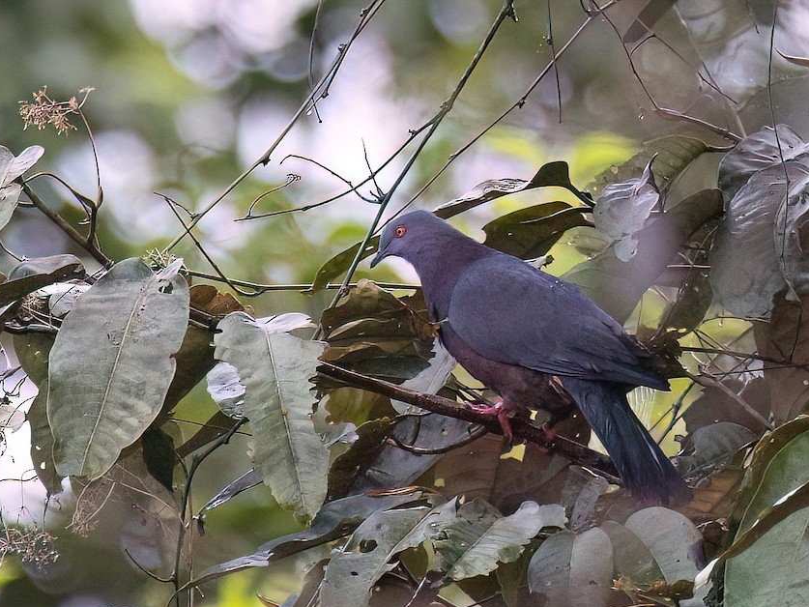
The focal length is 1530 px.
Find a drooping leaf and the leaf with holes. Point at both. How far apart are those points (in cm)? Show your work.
Drooping leaf: pixel (313, 535), depth ≈ 127.8 cm
Leaf with holes: pixel (113, 364), depth ≈ 108.3 cm
Gap across the image ≈ 19.5 cm
Depth gap = 127.8 - 108.3 = 19.5 cm
Total distance = √(gap across the image² + depth gap²) = √(19.5² + 19.5²) = 27.6 cm
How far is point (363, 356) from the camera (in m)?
1.449
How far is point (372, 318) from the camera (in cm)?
142.7
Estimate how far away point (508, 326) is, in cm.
161.4
